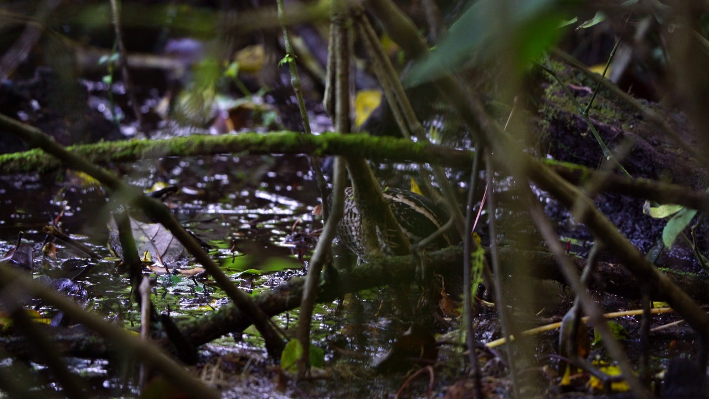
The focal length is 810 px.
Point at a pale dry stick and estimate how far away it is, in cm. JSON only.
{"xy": [407, 115], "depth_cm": 114.1}
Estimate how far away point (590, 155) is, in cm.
169.8
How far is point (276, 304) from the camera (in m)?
1.080
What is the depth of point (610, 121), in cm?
165.7
